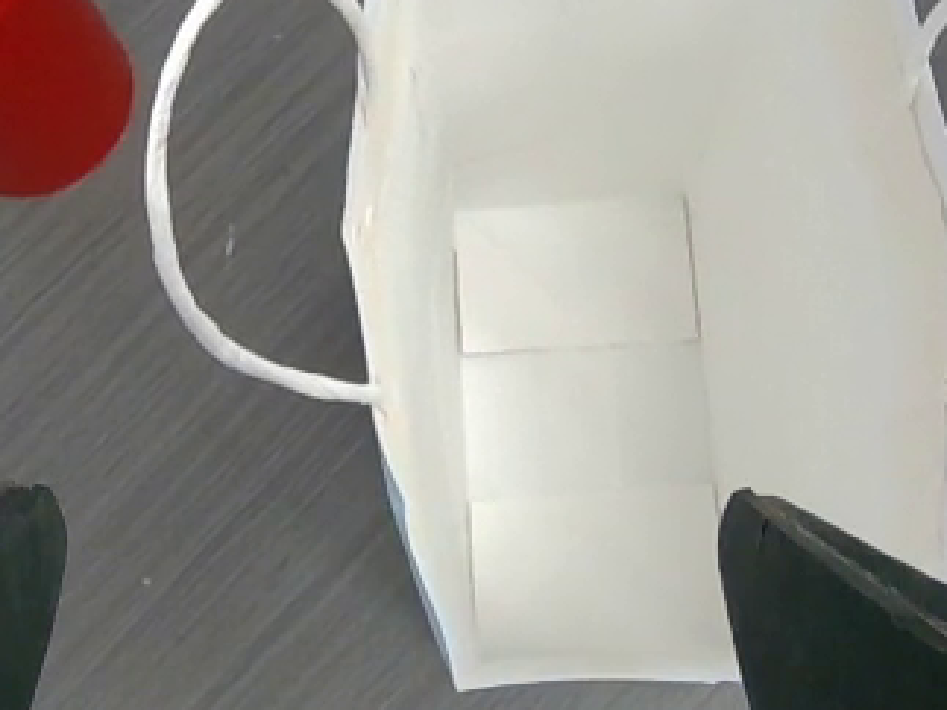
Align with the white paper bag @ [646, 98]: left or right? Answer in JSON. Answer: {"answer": "right"}
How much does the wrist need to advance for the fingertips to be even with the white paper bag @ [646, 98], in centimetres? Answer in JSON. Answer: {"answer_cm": 26.1}
